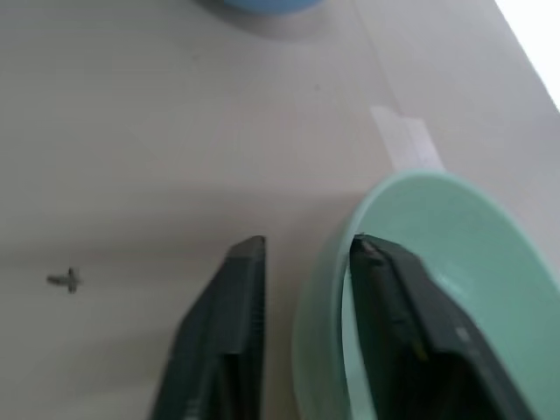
Comparing pixel (507, 283) and pixel (241, 251), the smaller distance from the camera belongs to pixel (241, 251).
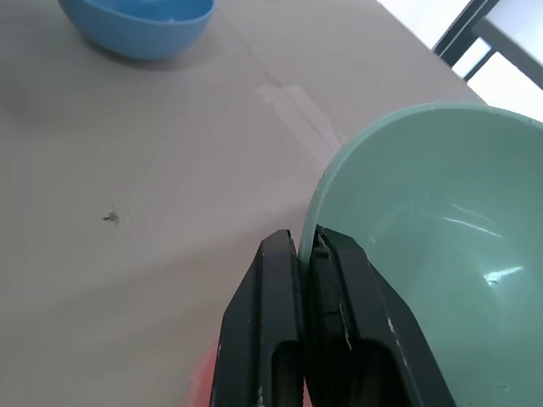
Comparing pixel (179, 41) and pixel (260, 123), the smaller distance from the camera belongs to pixel (179, 41).
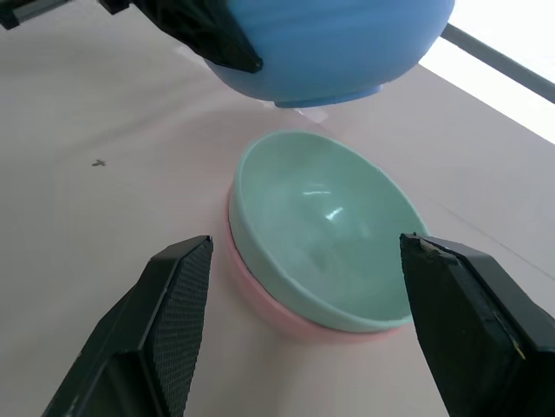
Comparing pixel (409, 289) and pixel (549, 247), the smaller distance from the camera belongs to pixel (409, 289).
